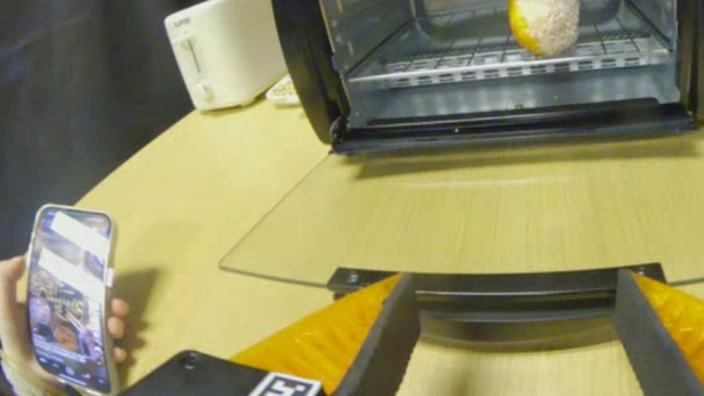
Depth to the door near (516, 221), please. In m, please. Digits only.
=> 0.251
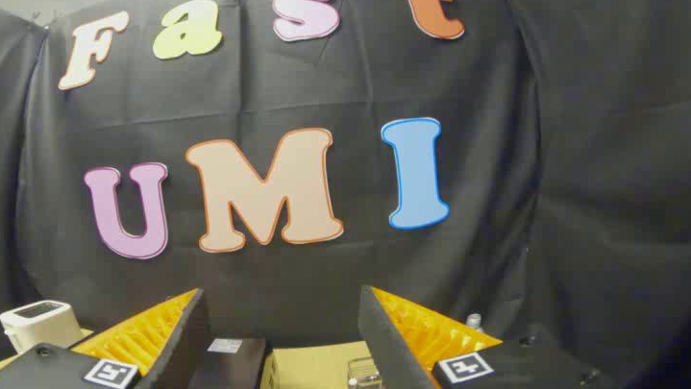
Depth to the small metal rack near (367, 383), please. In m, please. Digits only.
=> 0.465
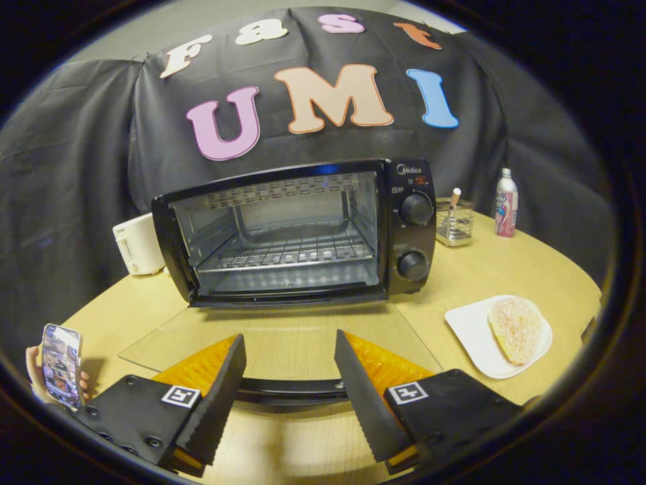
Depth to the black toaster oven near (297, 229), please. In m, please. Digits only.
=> 0.465
